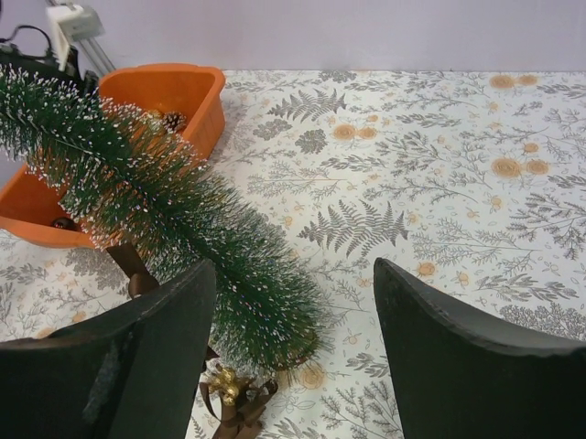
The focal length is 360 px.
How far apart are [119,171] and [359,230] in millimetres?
359

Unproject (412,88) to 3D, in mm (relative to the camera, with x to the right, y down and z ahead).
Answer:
(216, -252, 665)

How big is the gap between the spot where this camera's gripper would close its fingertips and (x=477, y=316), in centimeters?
7.9

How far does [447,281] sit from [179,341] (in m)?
0.415

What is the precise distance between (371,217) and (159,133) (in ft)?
1.155

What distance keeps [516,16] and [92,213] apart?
67.0cm

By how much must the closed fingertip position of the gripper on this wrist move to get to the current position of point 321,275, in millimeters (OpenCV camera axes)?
(36, 52, 340)

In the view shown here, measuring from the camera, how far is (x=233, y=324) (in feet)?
1.026

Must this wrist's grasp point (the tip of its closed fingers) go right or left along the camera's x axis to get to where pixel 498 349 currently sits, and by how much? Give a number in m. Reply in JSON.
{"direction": "right", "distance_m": 0.034}

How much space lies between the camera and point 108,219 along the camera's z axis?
22.5cm

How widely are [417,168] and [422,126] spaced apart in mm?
94

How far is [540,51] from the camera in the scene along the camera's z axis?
1.957ft

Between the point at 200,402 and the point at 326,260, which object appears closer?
the point at 200,402

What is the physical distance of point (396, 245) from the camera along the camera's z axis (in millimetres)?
492

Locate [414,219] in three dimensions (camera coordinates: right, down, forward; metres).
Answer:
(0.167, -0.006, 0.510)

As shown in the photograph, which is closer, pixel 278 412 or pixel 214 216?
pixel 214 216

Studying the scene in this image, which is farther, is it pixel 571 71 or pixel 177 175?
pixel 571 71

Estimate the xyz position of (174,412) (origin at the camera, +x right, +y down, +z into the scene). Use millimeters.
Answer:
(-34, 53, 99)

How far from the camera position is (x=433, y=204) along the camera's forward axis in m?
0.516

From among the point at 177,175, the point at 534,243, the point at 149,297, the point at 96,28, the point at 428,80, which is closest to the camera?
the point at 149,297

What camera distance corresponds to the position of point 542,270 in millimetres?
434

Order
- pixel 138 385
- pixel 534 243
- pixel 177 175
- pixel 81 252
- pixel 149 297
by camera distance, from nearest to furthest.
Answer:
pixel 138 385, pixel 149 297, pixel 177 175, pixel 534 243, pixel 81 252

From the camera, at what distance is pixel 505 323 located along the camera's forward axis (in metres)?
0.081

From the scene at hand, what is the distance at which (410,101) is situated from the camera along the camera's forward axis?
2.118ft

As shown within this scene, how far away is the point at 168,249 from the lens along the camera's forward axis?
25.0 centimetres

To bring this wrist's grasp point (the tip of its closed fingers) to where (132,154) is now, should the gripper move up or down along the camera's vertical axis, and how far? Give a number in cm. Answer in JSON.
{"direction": "up", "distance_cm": 6.3}

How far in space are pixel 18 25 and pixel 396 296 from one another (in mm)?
964
